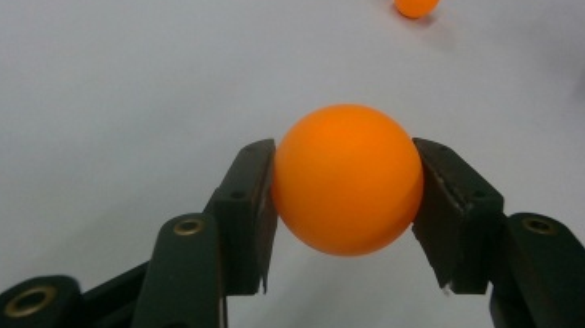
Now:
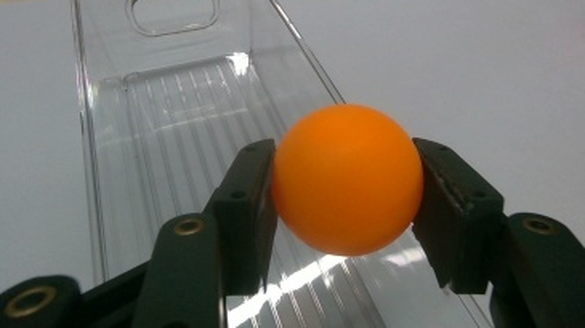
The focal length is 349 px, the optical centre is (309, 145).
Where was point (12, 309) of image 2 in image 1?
on the gripper
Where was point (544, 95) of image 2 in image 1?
[322, 76]
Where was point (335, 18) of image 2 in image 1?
[55, 19]
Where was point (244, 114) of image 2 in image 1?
out of view
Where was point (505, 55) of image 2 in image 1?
[281, 34]
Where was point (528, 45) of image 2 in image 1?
[308, 19]
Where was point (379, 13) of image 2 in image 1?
[122, 4]
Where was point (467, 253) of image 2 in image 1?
on the gripper
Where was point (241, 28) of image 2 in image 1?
out of view
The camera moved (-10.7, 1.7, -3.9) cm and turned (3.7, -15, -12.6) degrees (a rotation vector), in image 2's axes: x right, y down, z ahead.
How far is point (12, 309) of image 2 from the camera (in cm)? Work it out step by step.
Match in image 1: it moves with the camera, so can't triangulate
Depth ≈ 5.1 cm
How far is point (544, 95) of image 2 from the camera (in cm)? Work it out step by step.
Match in image 1: (322, 76)
Lens distortion: small
With the camera's turn undone = (322, 76) rotated by (-3.7, 15, 12.6) degrees = (428, 111)
Parallax in x = 428 − 544 = -116 px
Pixels from centre = 428 − 309 = 119 px
Depth = (focal length × move right − pixels from centre × move ahead) ÷ parallax = (349 × (-10.7) − 119 × (-3.9)) ÷ (-116) = (-3734.3 − (-464.1)) ÷ (-116) = -3270.2 ÷ (-116) = 28.2 cm
